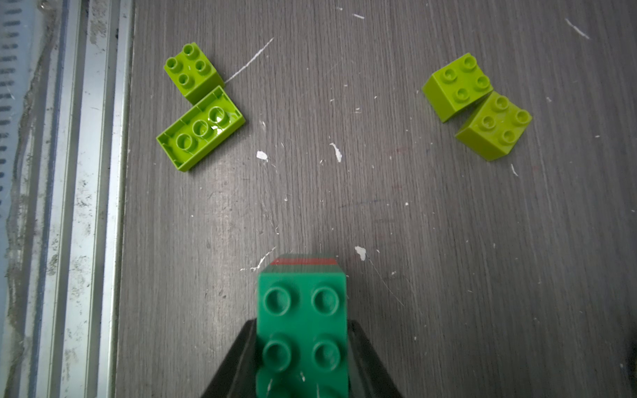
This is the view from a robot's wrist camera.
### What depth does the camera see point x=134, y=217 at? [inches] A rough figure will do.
7 in.

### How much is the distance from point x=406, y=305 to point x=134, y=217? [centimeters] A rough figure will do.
22 cm.

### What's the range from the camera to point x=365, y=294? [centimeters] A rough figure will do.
18 cm.

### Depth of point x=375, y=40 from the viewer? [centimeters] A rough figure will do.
20 cm.

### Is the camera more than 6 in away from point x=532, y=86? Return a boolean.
True

